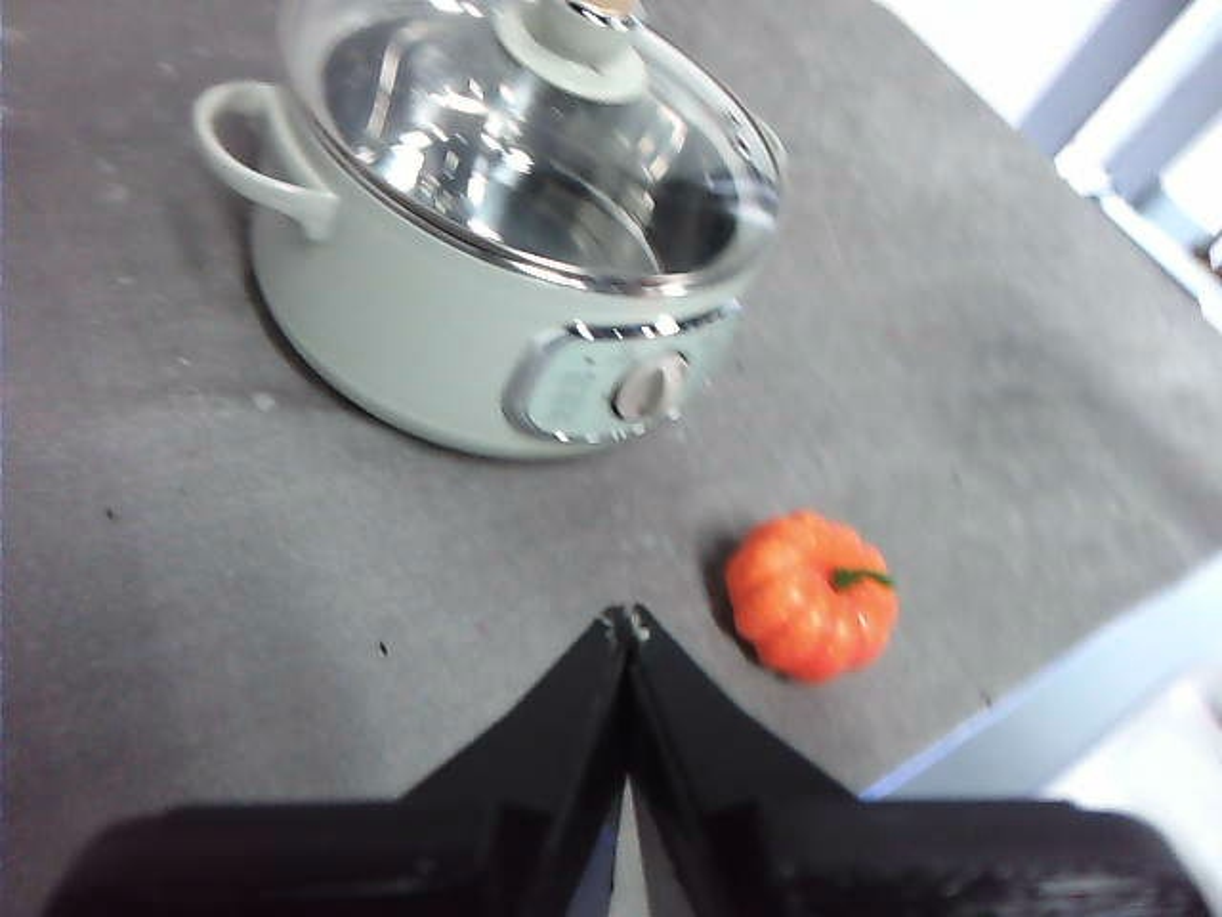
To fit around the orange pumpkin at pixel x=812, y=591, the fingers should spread 8 centimetres.
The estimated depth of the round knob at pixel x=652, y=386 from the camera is 39 centimetres.
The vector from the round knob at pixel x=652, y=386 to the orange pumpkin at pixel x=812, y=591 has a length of 12 centimetres.
